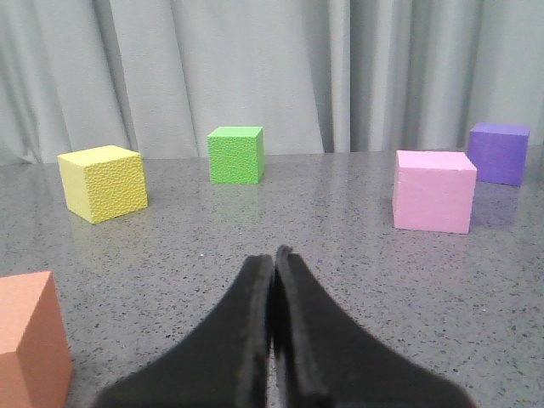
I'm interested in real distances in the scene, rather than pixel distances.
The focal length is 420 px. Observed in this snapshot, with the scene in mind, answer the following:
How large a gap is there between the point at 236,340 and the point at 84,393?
0.593ft

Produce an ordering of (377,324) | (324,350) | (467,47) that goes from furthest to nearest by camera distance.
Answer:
(467,47)
(377,324)
(324,350)

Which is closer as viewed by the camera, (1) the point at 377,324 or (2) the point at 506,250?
(1) the point at 377,324

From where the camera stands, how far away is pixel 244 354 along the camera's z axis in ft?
0.222

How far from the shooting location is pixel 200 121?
632 millimetres

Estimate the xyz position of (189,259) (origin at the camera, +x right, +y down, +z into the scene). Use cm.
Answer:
(-6.7, 6.0, 33.7)

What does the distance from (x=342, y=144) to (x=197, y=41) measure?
0.266 meters

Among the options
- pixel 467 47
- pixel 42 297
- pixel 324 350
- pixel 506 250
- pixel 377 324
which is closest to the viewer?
pixel 324 350

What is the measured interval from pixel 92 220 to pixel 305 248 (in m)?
0.212

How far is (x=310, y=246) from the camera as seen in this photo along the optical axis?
0.354 metres

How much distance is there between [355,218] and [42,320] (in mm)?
288

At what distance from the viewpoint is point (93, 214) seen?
0.406 meters

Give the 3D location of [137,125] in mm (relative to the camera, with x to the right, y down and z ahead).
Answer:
(-198, -87, 612)

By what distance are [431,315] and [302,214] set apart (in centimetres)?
17.9

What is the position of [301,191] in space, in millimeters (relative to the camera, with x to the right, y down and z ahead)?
(33, 8, 485)

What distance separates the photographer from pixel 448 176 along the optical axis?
0.357m

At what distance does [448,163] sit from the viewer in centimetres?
37.1

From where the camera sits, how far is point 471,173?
0.352 meters

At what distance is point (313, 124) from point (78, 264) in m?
0.406

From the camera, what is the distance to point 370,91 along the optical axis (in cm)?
65.0

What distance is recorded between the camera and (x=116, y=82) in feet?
2.010

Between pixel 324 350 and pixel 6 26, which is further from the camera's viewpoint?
pixel 6 26

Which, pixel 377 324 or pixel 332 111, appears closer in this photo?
pixel 377 324
